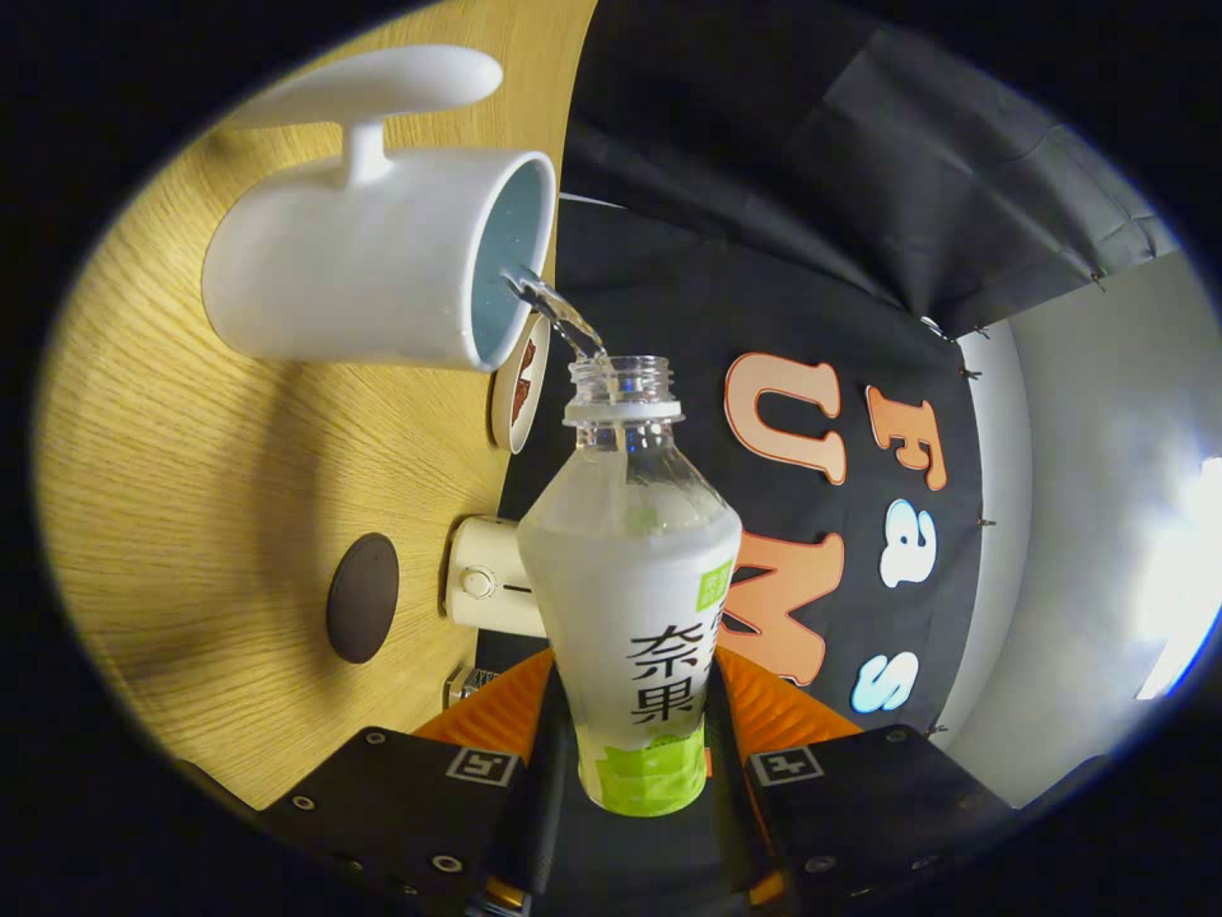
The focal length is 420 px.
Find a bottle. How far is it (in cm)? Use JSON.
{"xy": [632, 530], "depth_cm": 8.3}
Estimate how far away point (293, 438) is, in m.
0.13
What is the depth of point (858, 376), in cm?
78.2
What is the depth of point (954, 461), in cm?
82.0
